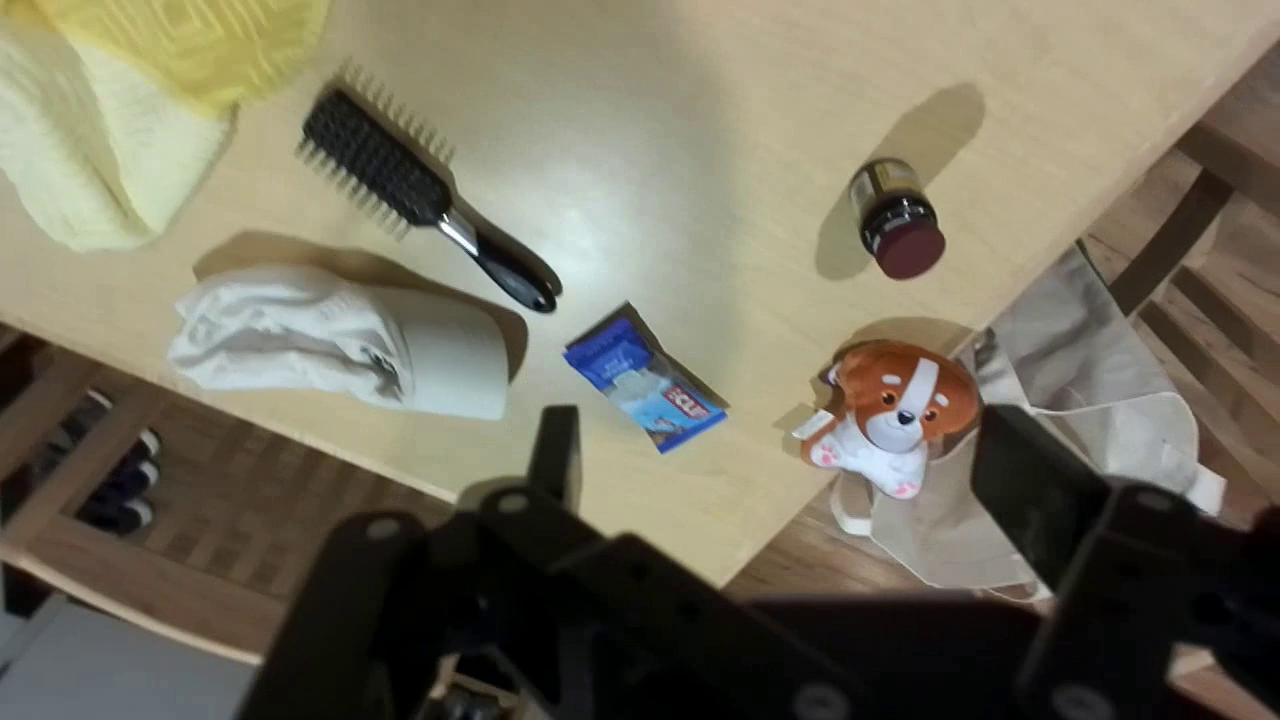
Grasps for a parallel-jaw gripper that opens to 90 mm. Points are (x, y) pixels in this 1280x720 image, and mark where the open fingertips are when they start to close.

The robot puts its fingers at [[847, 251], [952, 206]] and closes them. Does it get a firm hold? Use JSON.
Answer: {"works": true}

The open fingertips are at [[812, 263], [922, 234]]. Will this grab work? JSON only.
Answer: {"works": false, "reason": "finger_hits_object"}

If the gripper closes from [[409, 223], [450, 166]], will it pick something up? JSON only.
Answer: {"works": true}

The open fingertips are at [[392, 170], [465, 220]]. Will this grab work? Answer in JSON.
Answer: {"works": false, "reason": "too_narrow"}

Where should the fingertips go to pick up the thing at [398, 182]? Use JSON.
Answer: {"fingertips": [[363, 202], [439, 137]]}

